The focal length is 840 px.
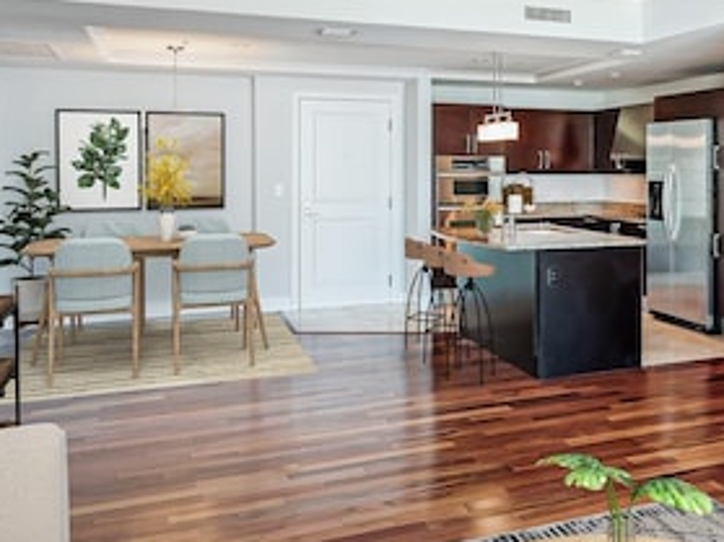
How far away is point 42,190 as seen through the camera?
26.3 ft

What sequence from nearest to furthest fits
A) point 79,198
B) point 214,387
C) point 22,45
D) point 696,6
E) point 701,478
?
point 701,478
point 696,6
point 214,387
point 22,45
point 79,198

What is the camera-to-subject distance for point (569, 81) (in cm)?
862

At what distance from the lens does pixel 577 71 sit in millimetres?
7549

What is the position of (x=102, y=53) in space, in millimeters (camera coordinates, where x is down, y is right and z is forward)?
(-1819, -2082, 7338)

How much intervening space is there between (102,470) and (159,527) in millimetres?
813

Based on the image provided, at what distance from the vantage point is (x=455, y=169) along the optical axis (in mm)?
8824

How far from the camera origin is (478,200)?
29.2 ft

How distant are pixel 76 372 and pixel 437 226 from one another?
3.89 meters

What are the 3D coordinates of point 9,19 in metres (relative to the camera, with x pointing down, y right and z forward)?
(-1.50, -2.02, 5.32)

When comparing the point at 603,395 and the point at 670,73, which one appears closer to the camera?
the point at 603,395

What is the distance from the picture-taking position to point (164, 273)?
8266mm

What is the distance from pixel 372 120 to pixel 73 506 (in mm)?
5659

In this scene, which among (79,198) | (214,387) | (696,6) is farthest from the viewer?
(79,198)

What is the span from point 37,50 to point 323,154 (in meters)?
2.67

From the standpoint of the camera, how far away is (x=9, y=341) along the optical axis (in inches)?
297

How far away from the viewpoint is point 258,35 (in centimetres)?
544

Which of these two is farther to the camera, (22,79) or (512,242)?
(22,79)

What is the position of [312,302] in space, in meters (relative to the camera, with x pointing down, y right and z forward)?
(0.30, -0.45, 8.76)

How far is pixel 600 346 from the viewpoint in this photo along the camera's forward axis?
565 centimetres

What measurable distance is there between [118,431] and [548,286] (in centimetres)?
269

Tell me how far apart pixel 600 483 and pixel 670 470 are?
2.33m

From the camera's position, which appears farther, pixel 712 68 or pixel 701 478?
pixel 712 68
